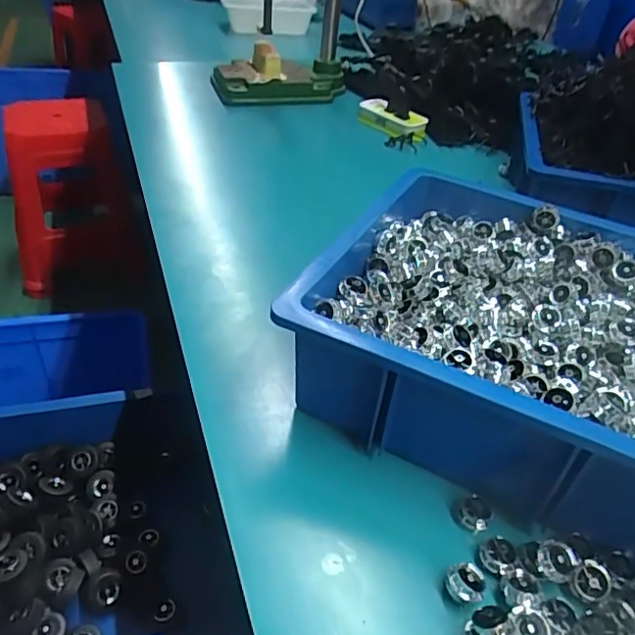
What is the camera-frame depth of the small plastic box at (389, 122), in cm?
101.3
